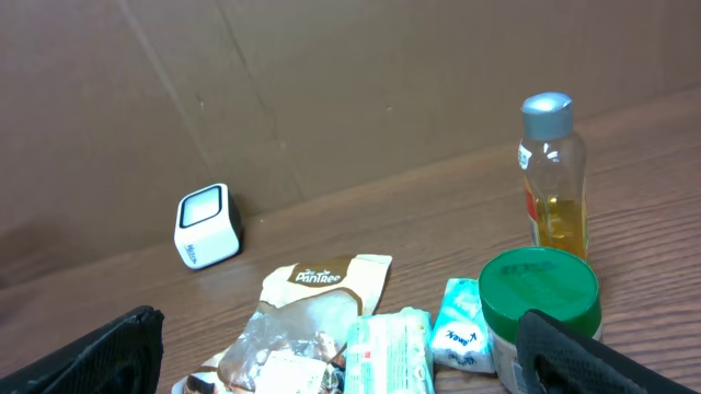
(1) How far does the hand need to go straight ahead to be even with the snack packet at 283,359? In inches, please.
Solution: approx. 5.3 inches
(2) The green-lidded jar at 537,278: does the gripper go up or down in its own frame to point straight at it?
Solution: down
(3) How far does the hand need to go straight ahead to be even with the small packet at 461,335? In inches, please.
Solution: approx. 4.9 inches
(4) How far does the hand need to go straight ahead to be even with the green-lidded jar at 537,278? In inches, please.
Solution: approx. 4.0 inches
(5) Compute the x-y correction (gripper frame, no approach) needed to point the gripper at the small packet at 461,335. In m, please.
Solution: right: 0.084 metres, down: 0.133 metres
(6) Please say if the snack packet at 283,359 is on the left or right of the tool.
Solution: left
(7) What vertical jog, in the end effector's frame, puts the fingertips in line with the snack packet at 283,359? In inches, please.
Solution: down: 6.7 inches
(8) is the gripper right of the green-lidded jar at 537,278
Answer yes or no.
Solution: no
